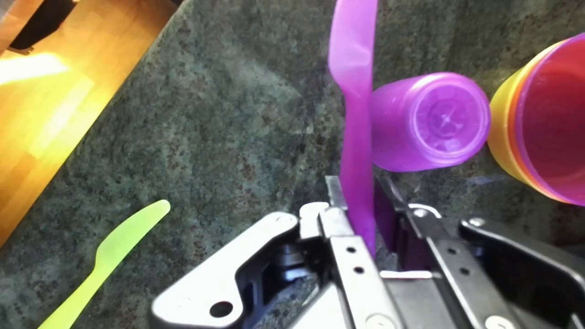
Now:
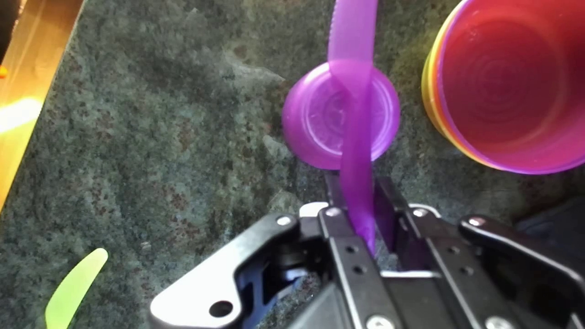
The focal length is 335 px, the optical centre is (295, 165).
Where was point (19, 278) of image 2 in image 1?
[79, 212]
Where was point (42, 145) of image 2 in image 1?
[134, 93]
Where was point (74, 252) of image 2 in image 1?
[138, 199]
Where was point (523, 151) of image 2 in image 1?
[567, 187]
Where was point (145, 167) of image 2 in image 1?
[225, 134]
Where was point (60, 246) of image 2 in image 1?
[127, 191]
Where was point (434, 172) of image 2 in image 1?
[480, 192]
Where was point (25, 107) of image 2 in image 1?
[42, 62]
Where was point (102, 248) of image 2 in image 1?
[166, 200]
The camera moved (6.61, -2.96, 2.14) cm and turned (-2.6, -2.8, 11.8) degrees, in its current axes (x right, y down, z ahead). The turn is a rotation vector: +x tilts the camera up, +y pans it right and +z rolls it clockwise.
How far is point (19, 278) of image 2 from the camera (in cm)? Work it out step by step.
In image 1: (79, 212)
Lens distortion: small
Without the rotation = (79, 212) rotated by (2.6, 2.8, -11.8) degrees = (115, 235)
Disparity in x = 115 - 19 = 96 px
Pixels from centre = 115 - 295 = -180 px
Depth = (focal length × move right - pixels from centre × move ahead) / disparity = (335 × 6.61 - (-180) × 2.14) / 96 = (2214.35 - (-385.2)) / 96 = 2599.55 / 96 = 27.1 cm
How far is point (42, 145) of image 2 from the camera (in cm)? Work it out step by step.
In image 1: (134, 93)
Lens distortion: small
Without the rotation = (134, 93) rotated by (2.6, 2.8, -11.8) degrees = (140, 111)
Disparity in x = 140 - 42 = 98 px
Pixels from centre = 140 - 295 = -155 px
Depth = (focal length × move right - pixels from centre × move ahead) / disparity = (335 × 6.61 - (-155) × 2.14) / 98 = (2214.35 - (-331.7)) / 98 = 2546.05 / 98 = 26.0 cm
